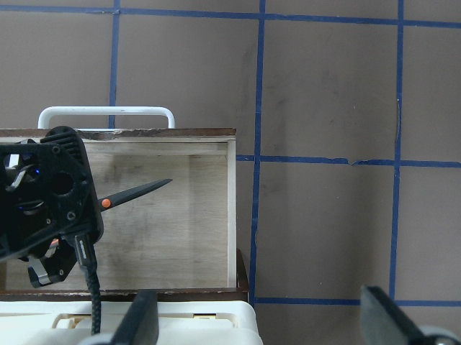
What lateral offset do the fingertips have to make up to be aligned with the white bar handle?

Left by 24 centimeters

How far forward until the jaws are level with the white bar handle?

About 26 centimeters

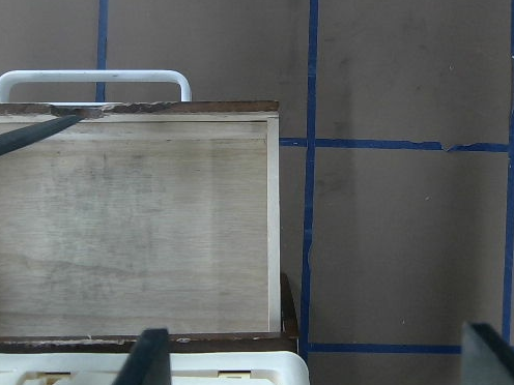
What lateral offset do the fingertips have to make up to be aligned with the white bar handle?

Left by 24 centimeters

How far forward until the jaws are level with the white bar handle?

About 26 centimeters

